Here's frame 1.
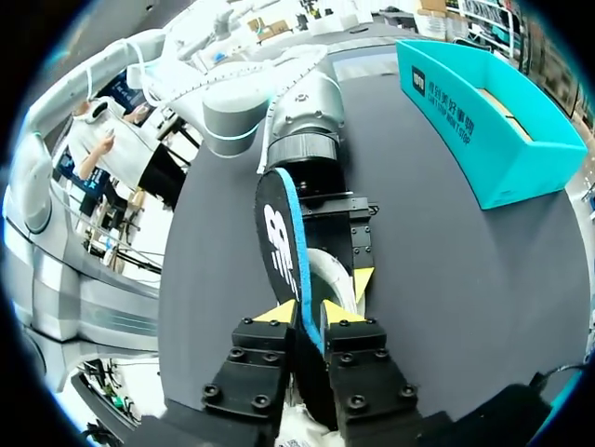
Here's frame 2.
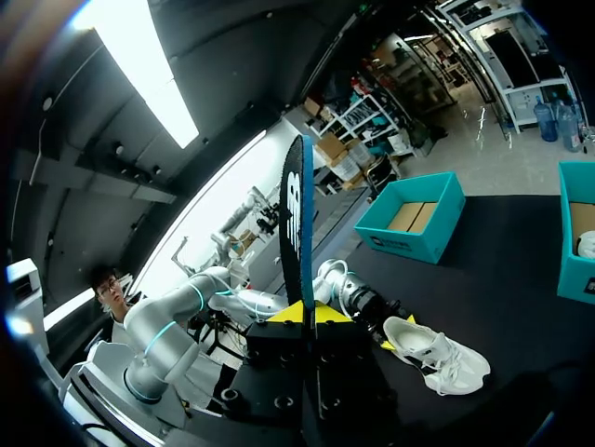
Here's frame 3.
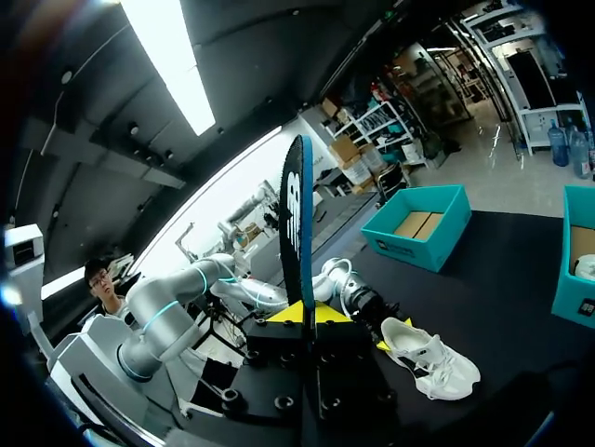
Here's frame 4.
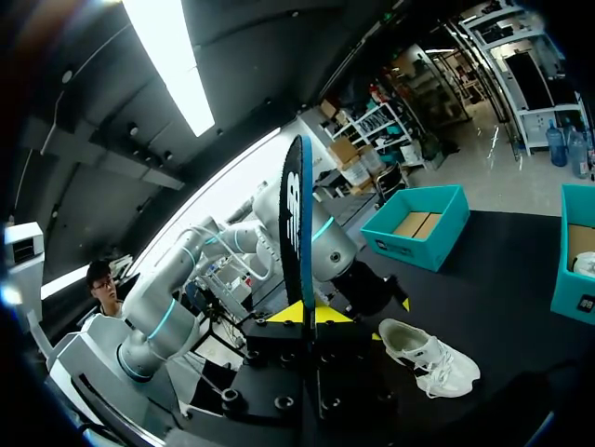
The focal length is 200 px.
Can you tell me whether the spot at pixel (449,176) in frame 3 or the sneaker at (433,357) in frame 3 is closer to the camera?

The sneaker at (433,357) in frame 3, I think.

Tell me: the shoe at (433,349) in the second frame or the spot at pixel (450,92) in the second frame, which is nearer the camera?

The shoe at (433,349) in the second frame.

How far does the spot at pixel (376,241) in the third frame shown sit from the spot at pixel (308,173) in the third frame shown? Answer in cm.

I'd say 73.3 centimetres.

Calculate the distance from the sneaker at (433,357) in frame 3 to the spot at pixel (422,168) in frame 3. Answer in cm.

roughly 363.2 centimetres

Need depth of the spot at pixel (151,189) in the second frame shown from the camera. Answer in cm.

266.7 centimetres.

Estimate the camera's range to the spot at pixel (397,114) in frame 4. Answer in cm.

Roughly 265.1 centimetres from the viewpoint.

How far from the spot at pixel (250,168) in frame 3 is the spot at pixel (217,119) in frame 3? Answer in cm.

Around 143.9 centimetres.

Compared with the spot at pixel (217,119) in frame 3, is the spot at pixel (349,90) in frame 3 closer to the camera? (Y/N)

Y

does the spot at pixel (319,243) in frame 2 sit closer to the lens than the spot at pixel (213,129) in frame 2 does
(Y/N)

Y

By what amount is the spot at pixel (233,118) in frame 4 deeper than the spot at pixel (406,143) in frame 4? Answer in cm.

Approximately 79.7 centimetres.

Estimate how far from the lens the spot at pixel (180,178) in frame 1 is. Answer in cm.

Its depth is about 109.5 centimetres.

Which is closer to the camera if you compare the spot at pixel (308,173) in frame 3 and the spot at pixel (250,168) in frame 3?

The spot at pixel (308,173) in frame 3 is closest.

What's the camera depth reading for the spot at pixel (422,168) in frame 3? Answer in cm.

I'd say 306.4 centimetres.

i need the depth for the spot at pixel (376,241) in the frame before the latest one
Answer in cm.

That's 77.1 centimetres.

